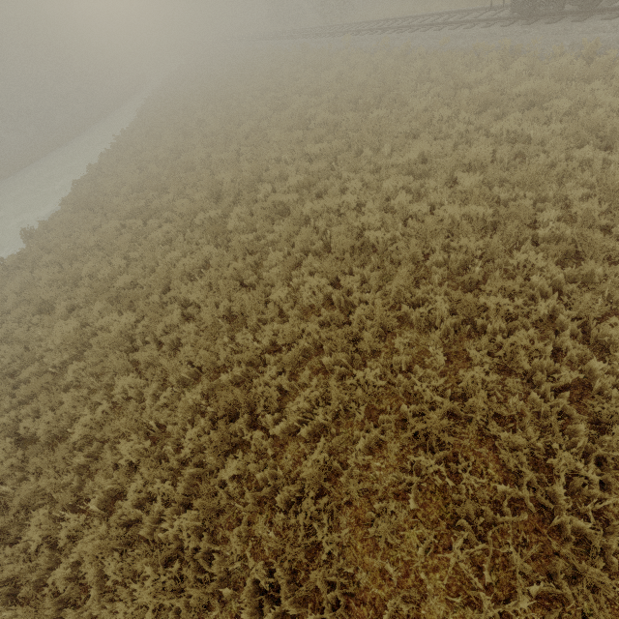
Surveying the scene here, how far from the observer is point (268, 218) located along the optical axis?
9.68 m

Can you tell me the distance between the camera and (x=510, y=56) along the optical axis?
11.4 m

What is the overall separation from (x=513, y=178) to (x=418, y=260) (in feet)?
10.4

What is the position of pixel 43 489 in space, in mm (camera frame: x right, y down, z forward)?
(-5082, 3440, 5902)

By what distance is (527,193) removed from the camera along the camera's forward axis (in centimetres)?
682

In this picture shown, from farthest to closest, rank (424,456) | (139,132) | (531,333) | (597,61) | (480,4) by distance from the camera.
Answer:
1. (139,132)
2. (480,4)
3. (597,61)
4. (531,333)
5. (424,456)

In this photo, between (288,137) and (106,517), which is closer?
(106,517)

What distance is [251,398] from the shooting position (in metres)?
5.55

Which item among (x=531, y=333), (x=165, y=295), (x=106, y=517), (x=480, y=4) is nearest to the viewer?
(x=531, y=333)

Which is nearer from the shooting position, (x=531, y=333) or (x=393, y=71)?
(x=531, y=333)

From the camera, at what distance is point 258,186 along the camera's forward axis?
37.8 ft

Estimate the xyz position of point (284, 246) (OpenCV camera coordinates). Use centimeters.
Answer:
(-67, -173, 846)

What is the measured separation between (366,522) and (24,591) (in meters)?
5.45

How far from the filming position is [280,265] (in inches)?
317

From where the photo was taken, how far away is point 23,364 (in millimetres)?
8781

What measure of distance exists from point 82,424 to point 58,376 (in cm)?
251

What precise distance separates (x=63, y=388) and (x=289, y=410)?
20.4ft

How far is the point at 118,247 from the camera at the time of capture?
11.8m

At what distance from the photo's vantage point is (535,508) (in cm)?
377

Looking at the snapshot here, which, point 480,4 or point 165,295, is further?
point 480,4

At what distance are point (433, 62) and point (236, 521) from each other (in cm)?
1774
